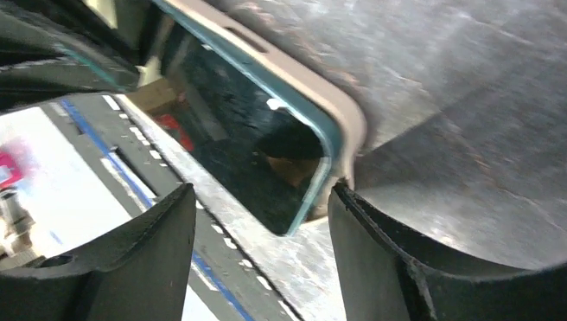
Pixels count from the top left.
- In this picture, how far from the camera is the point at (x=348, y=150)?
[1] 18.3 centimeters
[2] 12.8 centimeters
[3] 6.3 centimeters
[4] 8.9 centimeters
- 2
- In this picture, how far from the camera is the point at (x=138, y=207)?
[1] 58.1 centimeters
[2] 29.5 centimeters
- 2
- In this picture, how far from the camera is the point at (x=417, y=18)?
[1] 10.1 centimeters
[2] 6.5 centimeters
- 1
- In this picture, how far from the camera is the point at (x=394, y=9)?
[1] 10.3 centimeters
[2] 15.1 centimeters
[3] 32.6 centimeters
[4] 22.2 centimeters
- 1
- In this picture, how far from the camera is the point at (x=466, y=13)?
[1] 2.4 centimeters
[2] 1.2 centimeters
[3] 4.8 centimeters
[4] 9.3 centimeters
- 4
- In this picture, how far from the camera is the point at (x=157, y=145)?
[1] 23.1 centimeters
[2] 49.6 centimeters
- 1
